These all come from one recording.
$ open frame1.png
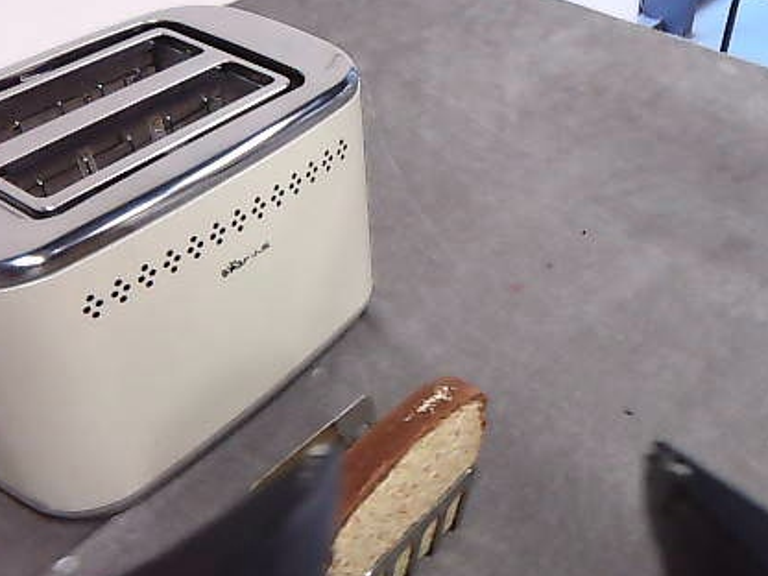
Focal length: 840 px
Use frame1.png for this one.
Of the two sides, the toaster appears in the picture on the left.
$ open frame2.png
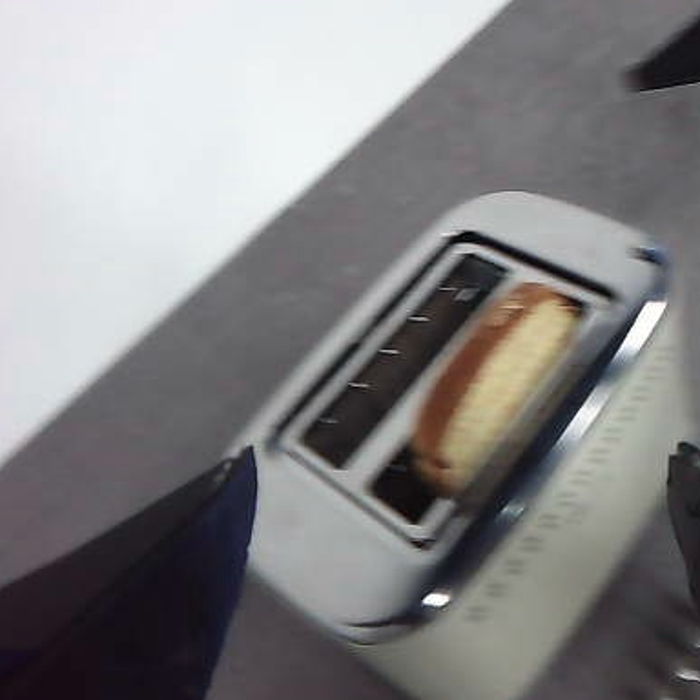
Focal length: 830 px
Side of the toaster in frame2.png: right.
